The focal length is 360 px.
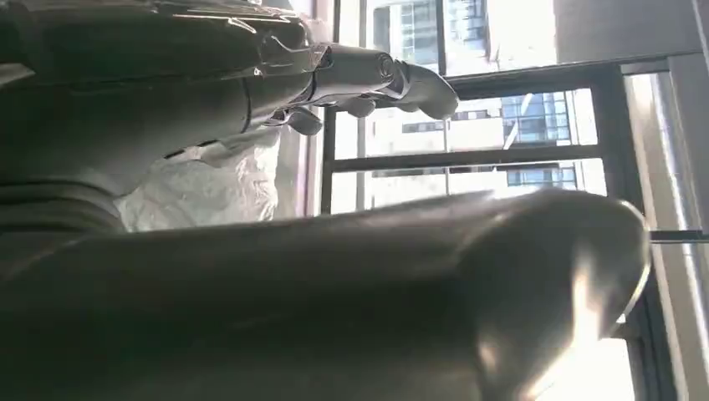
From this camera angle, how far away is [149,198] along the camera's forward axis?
32.0 cm

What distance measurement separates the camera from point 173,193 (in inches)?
12.97

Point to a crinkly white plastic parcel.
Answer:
[209, 183]
